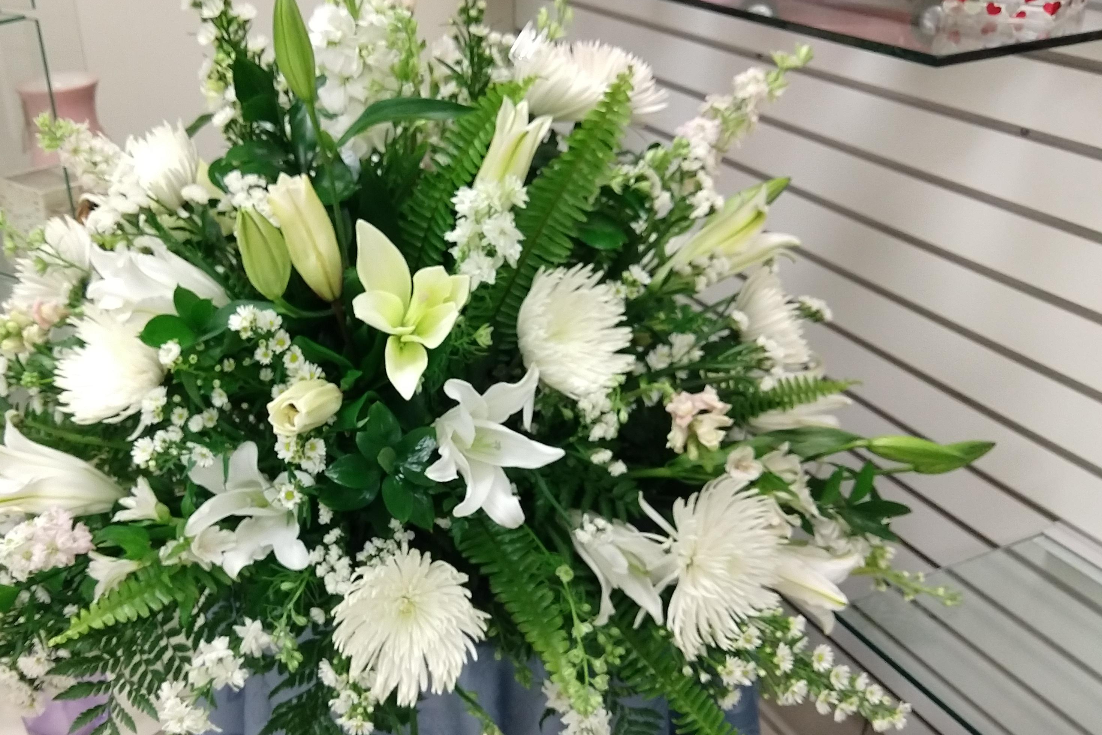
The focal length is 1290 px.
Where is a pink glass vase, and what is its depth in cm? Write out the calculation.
Pixel: (67, 107)
Edges: (26, 145), (90, 74)
Apparent size = √((90 - 26)² + (145 - 74)²) = 96 px
Real size ≈ 10.0 cm
Depth = focal length · real size / apparent size = 1290 · 10.0 / 96 = 134.4 cm
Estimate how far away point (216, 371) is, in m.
0.772
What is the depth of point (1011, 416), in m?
0.994
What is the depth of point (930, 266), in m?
1.028
